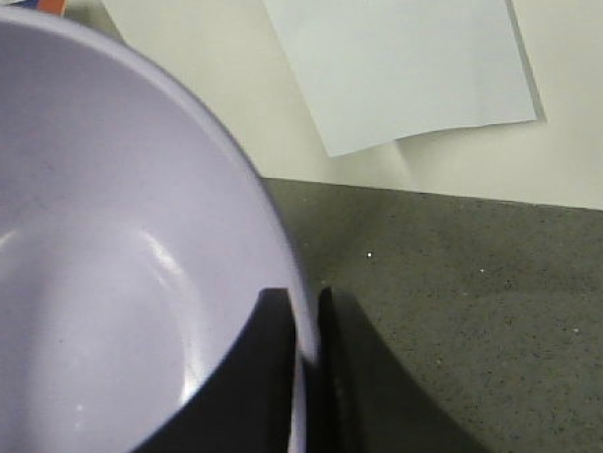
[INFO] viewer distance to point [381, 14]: 23.0 in
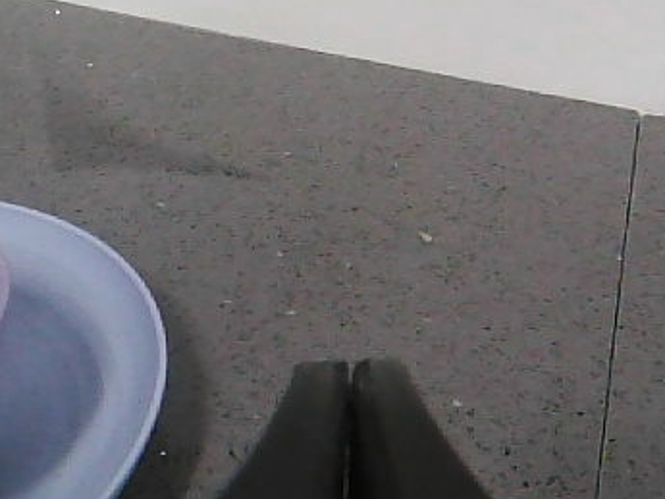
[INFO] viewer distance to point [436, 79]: 24.6 in
